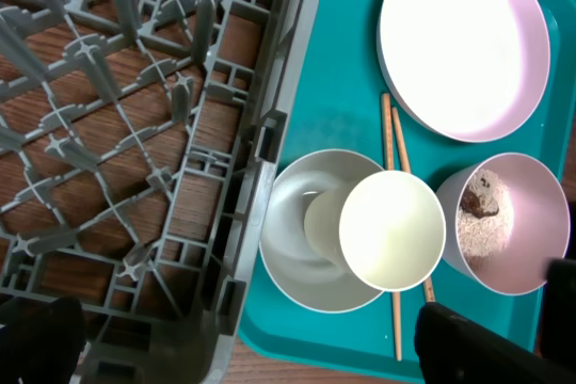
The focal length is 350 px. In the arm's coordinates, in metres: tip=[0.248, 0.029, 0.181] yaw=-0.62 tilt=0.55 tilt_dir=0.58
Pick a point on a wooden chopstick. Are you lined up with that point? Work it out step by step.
Wooden chopstick: at (429, 293)
Going straight down, the gripper lands at: (199, 248)
Gap right in the image ≈ 0.211 m
Gap up in the image ≈ -0.045 m
Image right, in the arm's axes = (cos(yaw), sin(yaw)) = (cos(-0.62), sin(-0.62)) = (0.814, -0.581)
Image up, in the arm's axes = (-sin(yaw), cos(yaw)) = (0.581, 0.814)
Move = gap right × image right + gap up × image up = 0.211 × (0.814, -0.581) + (-0.045) × (0.581, 0.814) = (0.146, -0.159) m
Target = tip + move = (0.248, 0.029) + (0.146, -0.159) = (0.394, -0.130) m
Length of the move = √(0.146² + (-0.159)²) = 0.216 m
Lined up (within 0.02 m)? 0.216 ≥ 0.02, so no
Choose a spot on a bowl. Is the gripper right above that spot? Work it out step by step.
Bowl: at (465, 64)
Going straight down, the gripper lands at: (199, 248)
Gap right in the image ≈ 0.256 m
Gap up in the image ≈ 0.177 m
Image right, in the arm's axes = (cos(yaw), sin(yaw)) = (cos(-0.62), sin(-0.62)) = (0.814, -0.581)
Image up, in the arm's axes = (-sin(yaw), cos(yaw)) = (0.581, 0.814)
Move = gap right × image right + gap up × image up = 0.256 × (0.814, -0.581) + 0.177 × (0.581, 0.814) = (0.311, -0.005) m
Target = tip + move = (0.248, 0.029) + (0.311, -0.005) = (0.559, 0.024) m
Length of the move = √(0.311² + (-0.005)²) = 0.311 m
Lined up (within 0.02 m)? 0.311 ≥ 0.02, so no
